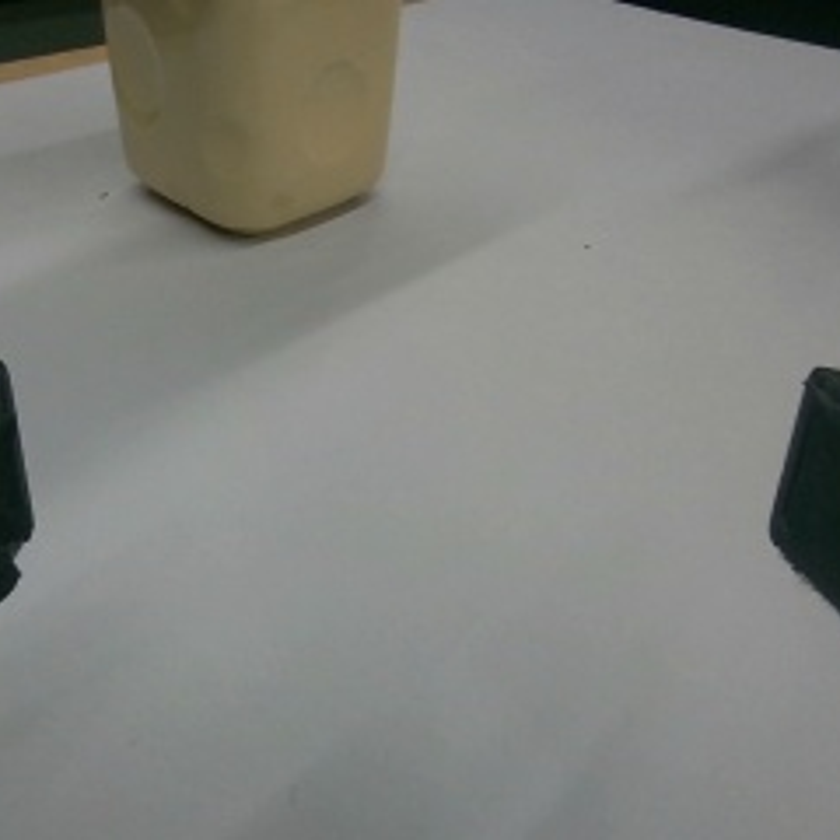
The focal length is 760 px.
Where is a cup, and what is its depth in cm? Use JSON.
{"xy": [253, 106], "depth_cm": 23.6}
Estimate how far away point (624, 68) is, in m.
0.468
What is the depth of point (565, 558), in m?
0.170
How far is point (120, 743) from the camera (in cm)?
13.2
